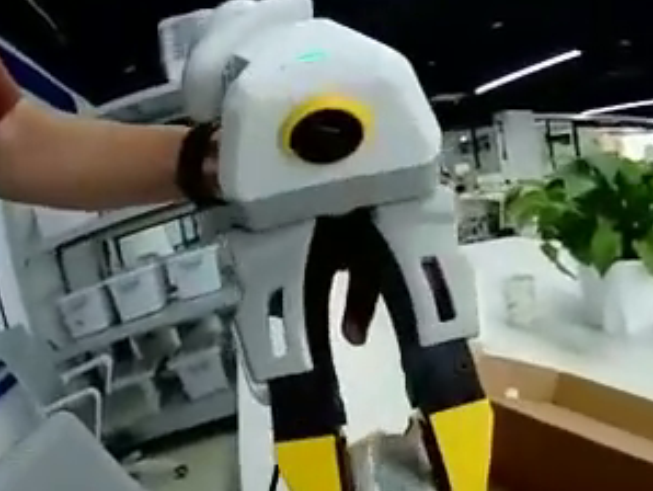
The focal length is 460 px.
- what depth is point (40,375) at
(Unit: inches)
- 65.5 in
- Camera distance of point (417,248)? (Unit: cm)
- 16.4 cm
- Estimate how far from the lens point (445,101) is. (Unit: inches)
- 234.8 in
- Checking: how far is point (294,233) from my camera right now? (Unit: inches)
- 7.0 in
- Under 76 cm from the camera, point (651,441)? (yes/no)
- yes
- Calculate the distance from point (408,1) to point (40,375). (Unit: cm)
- 385.6 cm
